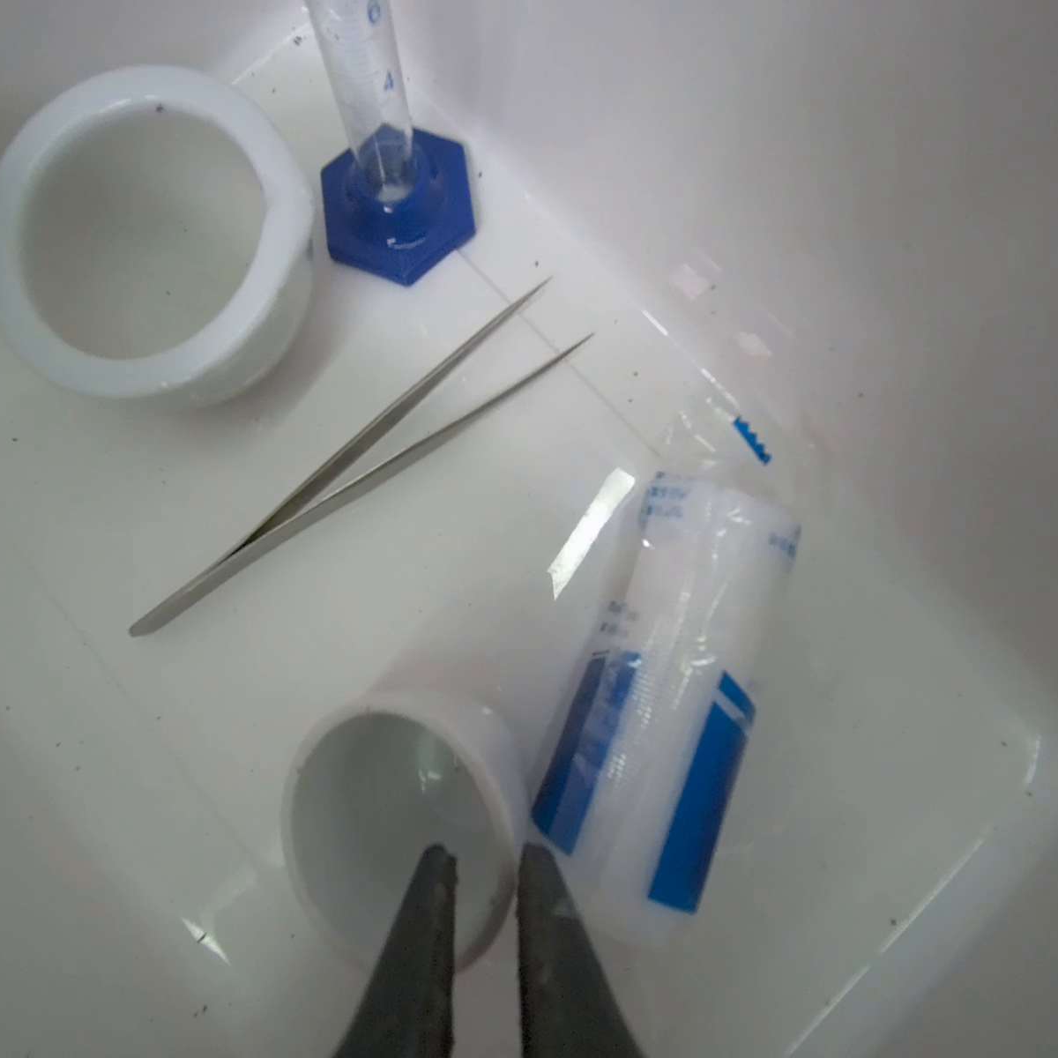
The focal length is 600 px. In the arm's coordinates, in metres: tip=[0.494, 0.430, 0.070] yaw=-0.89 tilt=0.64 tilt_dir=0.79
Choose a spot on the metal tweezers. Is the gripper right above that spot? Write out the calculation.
Metal tweezers: at (317, 510)
Spot straight below the gripper: (485, 807)
Offset right in the picture ≈ -0.043 m
Offset up in the picture ≈ 0.064 m
Picture right, in the arm's axes = (cos(yaw), sin(yaw)) = (cos(-0.89), sin(-0.89)) = (0.629, -0.777)
Picture up, in the arm's axes = (-sin(yaw), cos(yaw)) = (0.777, 0.629)
Move = offset right × picture right + offset up × picture up = -0.043 × (0.629, -0.777) + 0.064 × (0.777, 0.629) = (0.023, 0.074) m
Goal = tip + move = (0.494, 0.430) + (0.023, 0.074) = (0.517, 0.504) m
Distance to move = √(0.023² + 0.074²) = 0.077 m
Lined up (within 0.02 m)? 0.077 ≥ 0.02, so no
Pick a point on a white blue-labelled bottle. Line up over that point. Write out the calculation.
White blue-labelled bottle: at (661, 724)
Spot straight below the gripper: (485, 807)
Offset right in the picture ≈ 0.034 m
Offset up in the picture ≈ 0.019 m
Picture right, in the arm's axes = (cos(yaw), sin(yaw)) = (cos(-0.89), sin(-0.89)) = (0.629, -0.777)
Picture up, in the arm's axes = (-sin(yaw), cos(yaw)) = (0.777, 0.629)
Move = offset right × picture right + offset up × picture up = 0.034 × (0.629, -0.777) + 0.019 × (0.777, 0.629) = (0.036, -0.014) m
Goal = tip + move = (0.494, 0.430) + (0.036, -0.014) = (0.530, 0.416) m
Distance to move = √(0.036² + (-0.014)²) = 0.039 m
Lined up before moving (within 0.02 m)? 0.039 ≥ 0.02, so no
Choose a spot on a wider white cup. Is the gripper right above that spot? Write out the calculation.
Wider white cup: at (148, 239)
Spot straight below the gripper: (485, 807)
Offset right in the picture ≈ -0.080 m
Offset up in the picture ≈ 0.123 m
Picture right, in the arm's axes = (cos(yaw), sin(yaw)) = (cos(-0.89), sin(-0.89)) = (0.629, -0.777)
Picture up, in the arm's axes = (-sin(yaw), cos(yaw)) = (0.777, 0.629)
Move = offset right × picture right + offset up × picture up = -0.080 × (0.629, -0.777) + 0.123 × (0.777, 0.629) = (0.045, 0.140) m
Goal = tip + move = (0.494, 0.430) + (0.045, 0.140) = (0.539, 0.570) m
Distance to move = √(0.045² + 0.140²) = 0.147 m
Lined up (within 0.02 m)? 0.147 ≥ 0.02, so no
